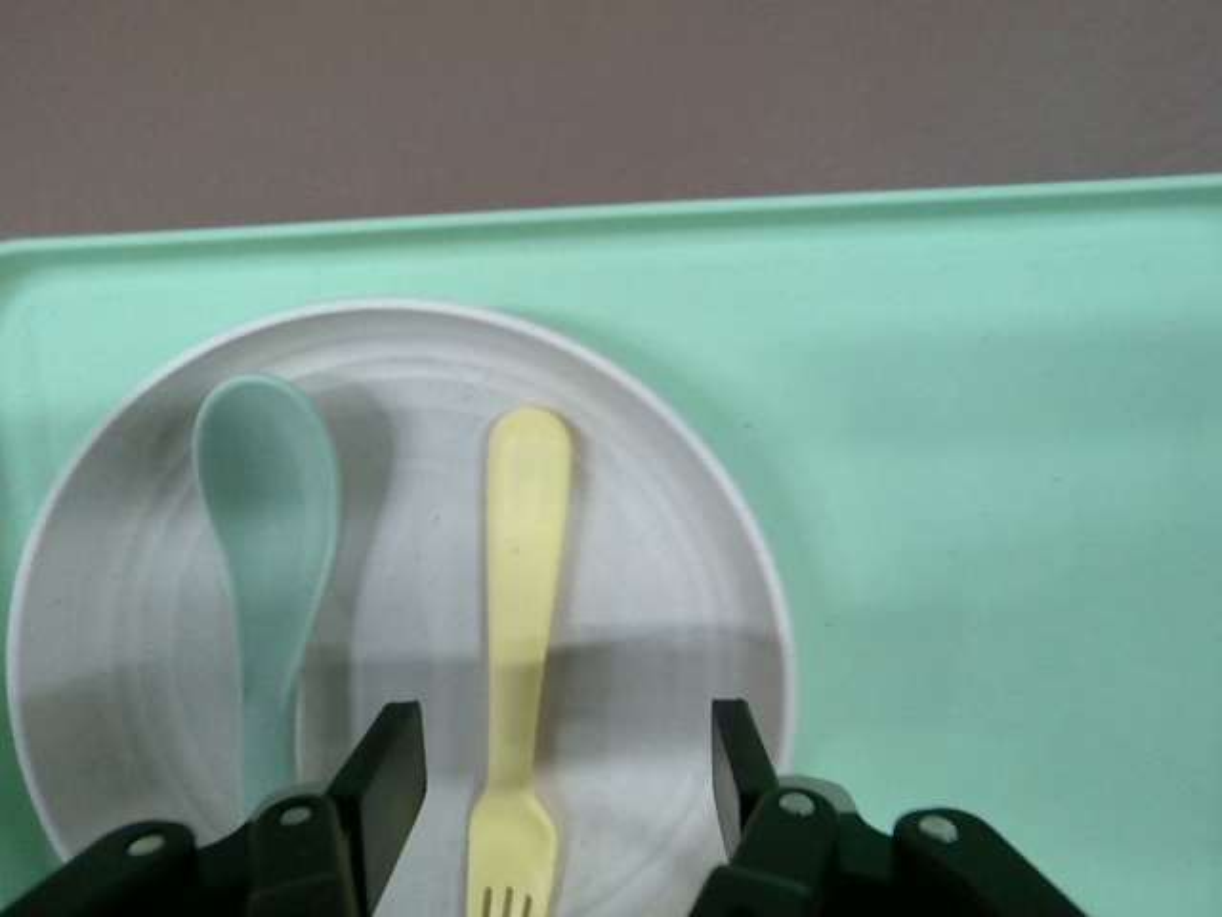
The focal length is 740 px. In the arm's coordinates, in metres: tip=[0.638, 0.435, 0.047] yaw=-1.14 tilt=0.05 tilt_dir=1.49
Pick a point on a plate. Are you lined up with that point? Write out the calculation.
Plate: at (673, 619)
Going straight down, the gripper lands at: (581, 661)
Gap right in the picture ≈ 0.025 m
Gap up in the picture ≈ 0.012 m
Picture right, in the arm's axes = (cos(yaw), sin(yaw)) = (cos(-1.14), sin(-1.14)) = (0.418, -0.909)
Picture up, in the arm's axes = (-sin(yaw), cos(yaw)) = (0.909, 0.418)
Move = gap right × picture right + gap up × picture up = 0.025 × (0.418, -0.909) + 0.012 × (0.909, 0.418) = (0.021, -0.018) m
New position = tip + move = (0.638, 0.435) + (0.021, -0.018) = (0.659, 0.417) m
Distance to move = √(0.021² + (-0.018)²) = 0.028 m
Lined up (within 0.02 m)? 0.028 ≥ 0.02, so no
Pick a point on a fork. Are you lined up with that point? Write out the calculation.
Fork: at (510, 841)
Going straight down, the gripper lands at: (581, 661)
Gap right in the picture ≈ -0.020 m
Gap up in the picture ≈ -0.049 m
Picture right, in the arm's axes = (cos(yaw), sin(yaw)) = (cos(-1.14), sin(-1.14)) = (0.418, -0.909)
Picture up, in the arm's axes = (-sin(yaw), cos(yaw)) = (0.909, 0.418)
Move = gap right × picture right + gap up × picture up = -0.020 × (0.418, -0.909) + (-0.049) × (0.909, 0.418) = (-0.053, -0.002) m
New position = tip + move = (0.638, 0.435) + (-0.053, -0.002) = (0.585, 0.433) m
Distance to move = √((-0.053)² + (-0.002)²) = 0.053 m
Lined up (within 0.02 m)? 0.053 ≥ 0.02, so no
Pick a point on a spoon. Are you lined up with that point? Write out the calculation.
Spoon: at (260, 444)
Going straight down, the gripper lands at: (581, 661)
Gap right in the picture ≈ -0.080 m
Gap up in the picture ≈ 0.062 m
Picture right, in the arm's axes = (cos(yaw), sin(yaw)) = (cos(-1.14), sin(-1.14)) = (0.418, -0.909)
Picture up, in the arm's axes = (-sin(yaw), cos(yaw)) = (0.909, 0.418)
Move = gap right × picture right + gap up × picture up = -0.080 × (0.418, -0.909) + 0.062 × (0.909, 0.418) = (0.023, 0.099) m
New position = tip + move = (0.638, 0.435) + (0.023, 0.099) = (0.661, 0.534) m
Distance to move = √(0.023² + 0.099²) = 0.102 m
Lined up (within 0.02 m)? 0.102 ≥ 0.02, so no
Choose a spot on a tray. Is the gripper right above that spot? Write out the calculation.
Tray: at (951, 390)
Going straight down, the gripper lands at: (581, 661)
Gap right in the picture ≈ 0.101 m
Gap up in the picture ≈ 0.074 m
Picture right, in the arm's axes = (cos(yaw), sin(yaw)) = (cos(-1.14), sin(-1.14)) = (0.418, -0.909)
Picture up, in the arm's axes = (-sin(yaw), cos(yaw)) = (0.909, 0.418)
Move = gap right × picture right + gap up × picture up = 0.101 × (0.418, -0.909) + 0.074 × (0.909, 0.418) = (0.109, -0.061) m
New position = tip + move = (0.638, 0.435) + (0.109, -0.061) = (0.747, 0.374) m
Distance to move = √(0.109² + (-0.061)²) = 0.125 m
Lined up (within 0.02 m)? 0.125 ≥ 0.02, so no
